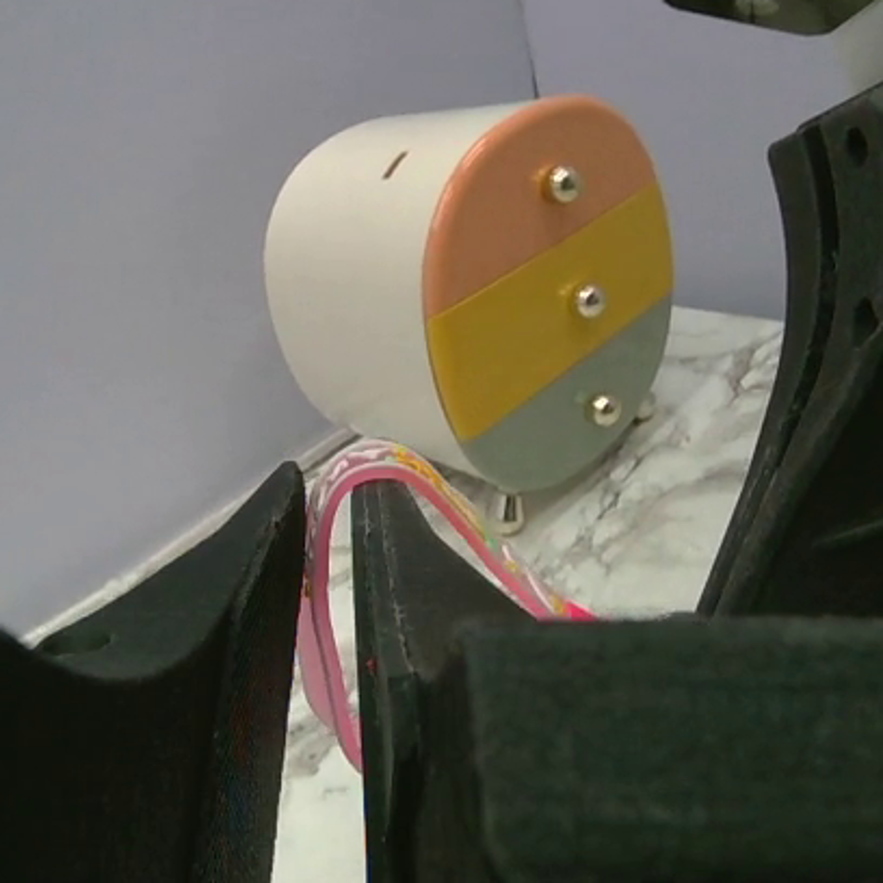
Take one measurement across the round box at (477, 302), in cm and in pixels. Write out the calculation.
True size ≈ 27.2 cm
Edge pixels: (276, 327), (671, 278)
Size in the image = √((671 − 276)² + (327 − 278)²) = 398 px
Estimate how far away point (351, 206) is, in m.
0.51
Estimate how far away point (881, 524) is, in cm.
16.4
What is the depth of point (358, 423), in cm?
59.6
